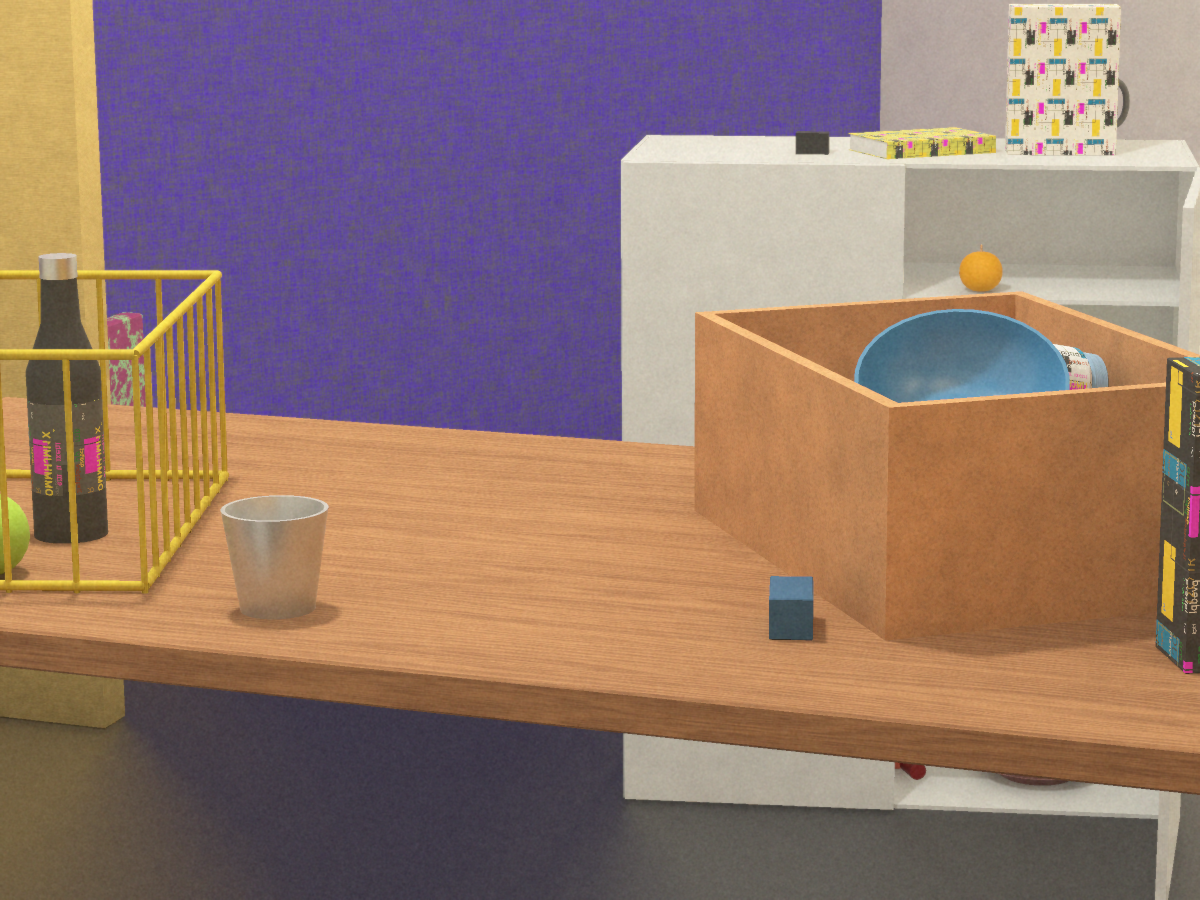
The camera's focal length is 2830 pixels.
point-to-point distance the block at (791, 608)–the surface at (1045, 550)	0.6 ft
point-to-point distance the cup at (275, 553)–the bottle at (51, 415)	1.0 ft
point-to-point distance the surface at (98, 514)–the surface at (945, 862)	6.5 ft
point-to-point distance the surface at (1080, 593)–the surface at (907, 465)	0.6 ft
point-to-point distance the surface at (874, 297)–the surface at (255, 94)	7.0 ft
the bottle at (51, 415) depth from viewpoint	7.5 ft
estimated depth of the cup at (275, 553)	6.8 ft
